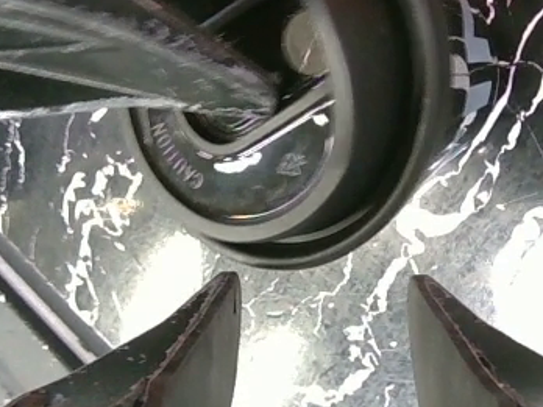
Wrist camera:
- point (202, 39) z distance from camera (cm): 11.1
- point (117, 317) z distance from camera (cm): 35.6
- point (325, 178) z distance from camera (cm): 12.1
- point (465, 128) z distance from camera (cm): 21.3
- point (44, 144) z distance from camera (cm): 36.4
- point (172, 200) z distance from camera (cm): 14.8
